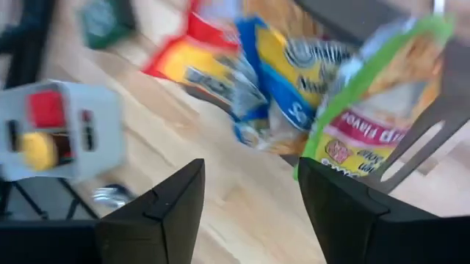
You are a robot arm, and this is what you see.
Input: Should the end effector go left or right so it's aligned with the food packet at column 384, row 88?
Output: right
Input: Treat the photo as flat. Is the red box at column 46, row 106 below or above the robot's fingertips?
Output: above
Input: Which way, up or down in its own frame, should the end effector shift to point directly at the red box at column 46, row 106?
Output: down
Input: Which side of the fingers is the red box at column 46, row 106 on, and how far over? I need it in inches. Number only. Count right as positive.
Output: -10
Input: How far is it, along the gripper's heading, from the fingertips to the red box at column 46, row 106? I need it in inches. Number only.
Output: 8
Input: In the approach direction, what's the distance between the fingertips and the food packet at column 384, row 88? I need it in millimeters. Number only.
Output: 32
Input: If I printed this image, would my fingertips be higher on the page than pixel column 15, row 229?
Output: yes
